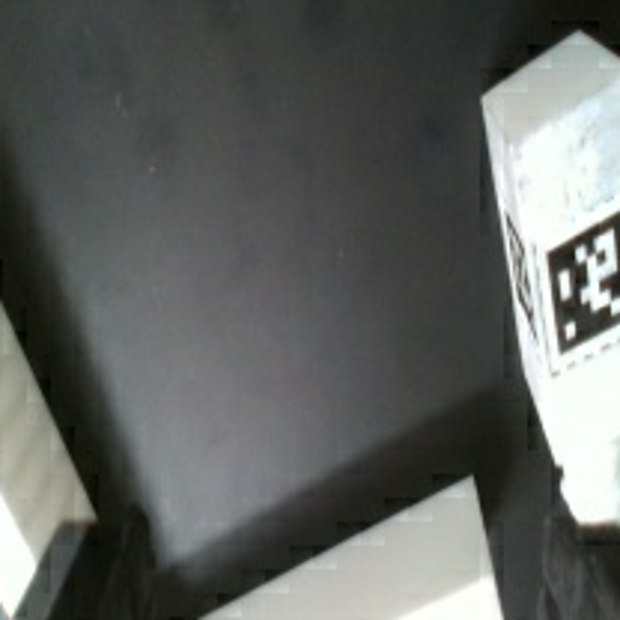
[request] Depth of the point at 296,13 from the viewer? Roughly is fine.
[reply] ~0.15m
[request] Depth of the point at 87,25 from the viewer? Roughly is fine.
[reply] ~0.15m
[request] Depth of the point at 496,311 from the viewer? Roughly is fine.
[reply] ~0.17m
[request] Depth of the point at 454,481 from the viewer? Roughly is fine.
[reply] ~0.19m
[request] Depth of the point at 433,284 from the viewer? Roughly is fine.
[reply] ~0.17m
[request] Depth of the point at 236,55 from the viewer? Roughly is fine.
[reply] ~0.15m
